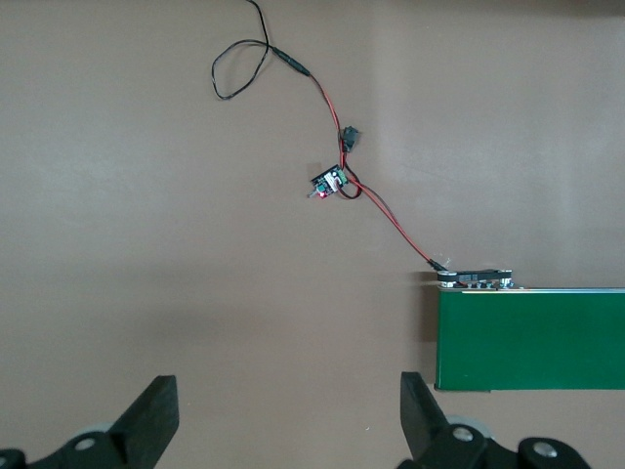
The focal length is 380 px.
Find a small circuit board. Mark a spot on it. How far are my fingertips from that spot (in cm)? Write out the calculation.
Where the fingertips would meet: pixel (291, 381), depth ≈ 16.4 cm
Small circuit board: pixel (330, 180), depth ≈ 59.6 cm
Forward = object depth − fingertip depth = 59.6 − 16.4 = 43.2 cm
Right of the fingertips ≈ 3.4 cm
Down from the fingertips ≈ -15.4 cm
Straight-line distance = √(forward² + right² + down²) = √(43.2² + 3.4² + (-15.4)²) = 46.0 cm
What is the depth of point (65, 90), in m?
0.591
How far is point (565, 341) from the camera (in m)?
0.557
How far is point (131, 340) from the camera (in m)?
0.625
